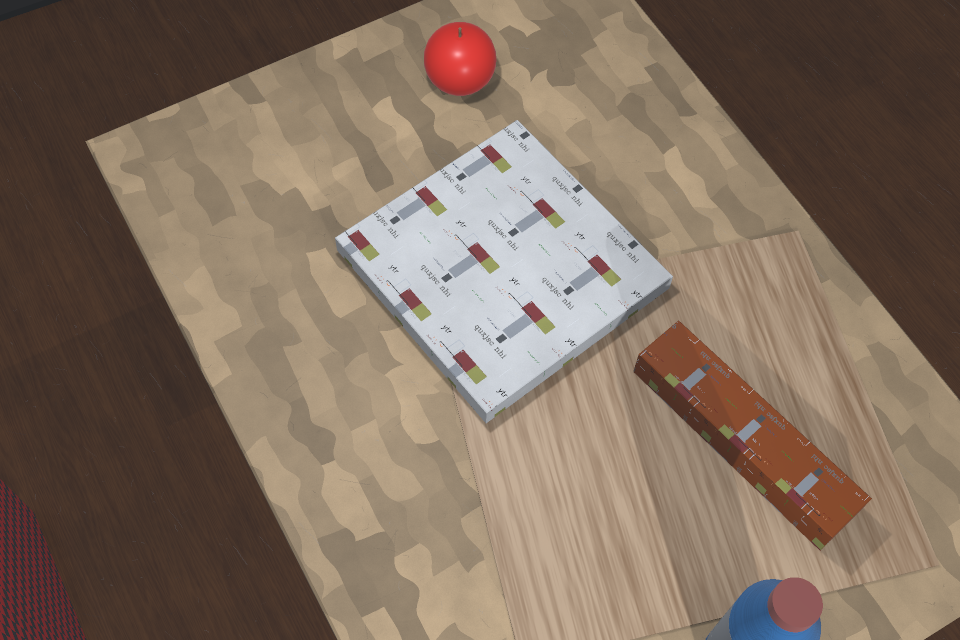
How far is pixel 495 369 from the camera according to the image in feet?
3.07

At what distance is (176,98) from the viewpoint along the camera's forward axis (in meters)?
1.92

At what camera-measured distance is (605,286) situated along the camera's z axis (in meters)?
0.97

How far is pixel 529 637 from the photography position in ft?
2.83

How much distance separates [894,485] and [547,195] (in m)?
0.36

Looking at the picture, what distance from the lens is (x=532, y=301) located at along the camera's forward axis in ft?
3.16

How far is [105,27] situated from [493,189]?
122.3 cm

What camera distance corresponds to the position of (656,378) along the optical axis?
36.70 inches

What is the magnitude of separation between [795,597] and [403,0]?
1524 mm

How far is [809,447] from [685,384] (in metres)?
0.10

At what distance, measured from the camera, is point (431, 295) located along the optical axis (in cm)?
96.5

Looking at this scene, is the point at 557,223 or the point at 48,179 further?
the point at 48,179

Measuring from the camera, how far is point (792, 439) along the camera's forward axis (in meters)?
0.90

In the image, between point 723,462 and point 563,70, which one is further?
point 563,70

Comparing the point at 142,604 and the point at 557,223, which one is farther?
the point at 142,604

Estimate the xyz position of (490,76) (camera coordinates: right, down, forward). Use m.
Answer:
(0.009, -0.217, 1.064)

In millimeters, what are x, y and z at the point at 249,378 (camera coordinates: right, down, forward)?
(-185, 47, 955)
